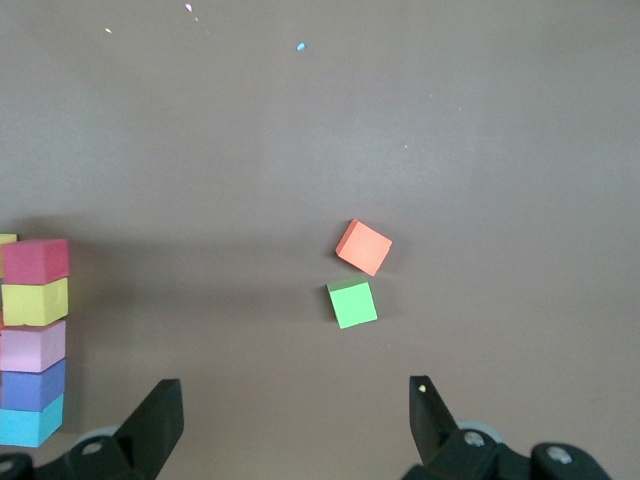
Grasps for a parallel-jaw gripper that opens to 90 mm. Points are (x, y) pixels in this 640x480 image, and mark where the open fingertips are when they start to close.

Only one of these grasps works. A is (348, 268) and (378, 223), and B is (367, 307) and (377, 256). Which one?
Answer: A

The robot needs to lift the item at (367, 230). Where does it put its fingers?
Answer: [[349, 265], [375, 225]]

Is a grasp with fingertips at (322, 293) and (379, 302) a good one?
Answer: Yes

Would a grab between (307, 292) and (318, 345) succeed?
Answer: No

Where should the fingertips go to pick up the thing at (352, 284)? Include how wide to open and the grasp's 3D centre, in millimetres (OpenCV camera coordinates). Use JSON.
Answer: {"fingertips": [[327, 306], [376, 292]], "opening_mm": 79, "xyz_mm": [46, 91, 607]}

